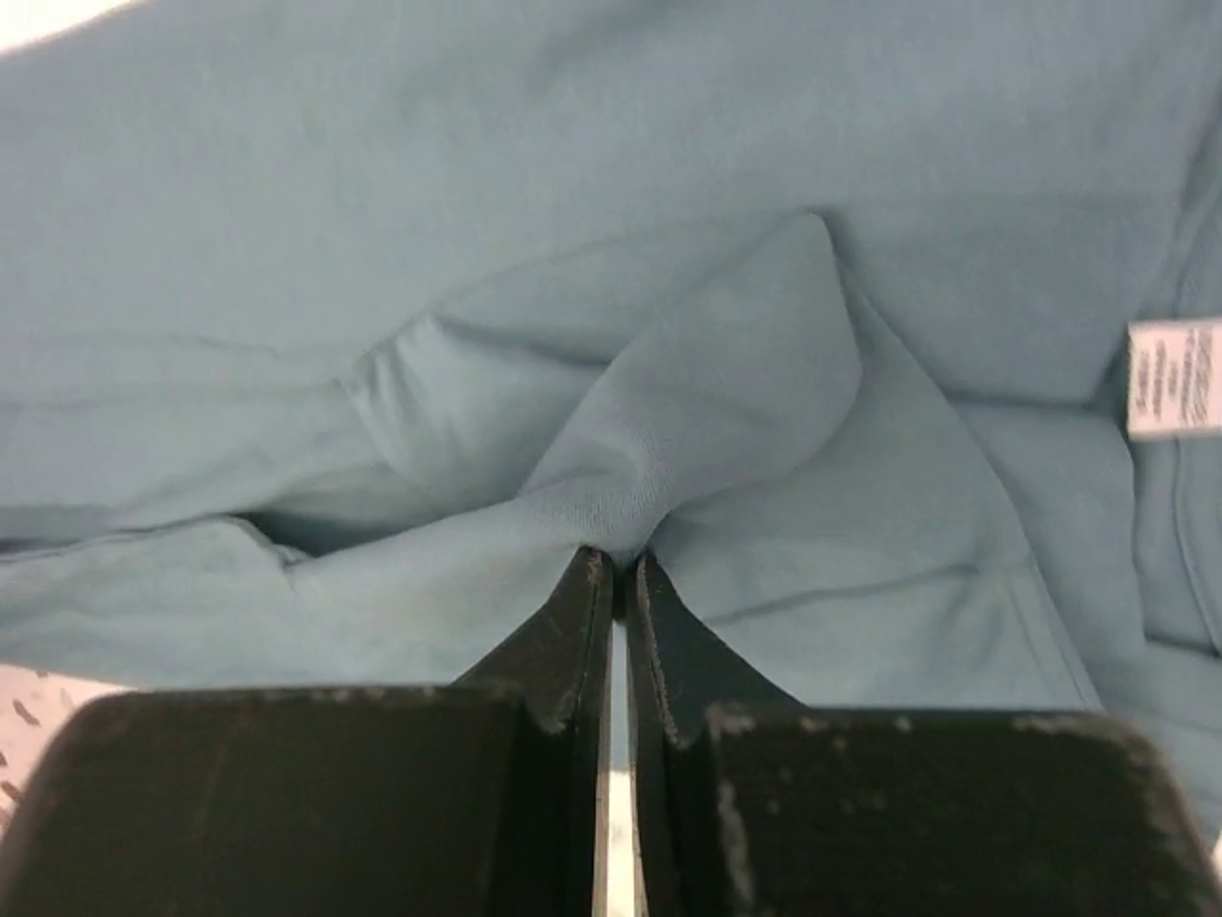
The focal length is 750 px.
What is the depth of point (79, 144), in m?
0.255
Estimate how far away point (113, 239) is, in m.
0.265
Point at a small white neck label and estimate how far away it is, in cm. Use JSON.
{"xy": [1175, 379], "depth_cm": 17.4}
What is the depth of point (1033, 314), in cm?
18.1
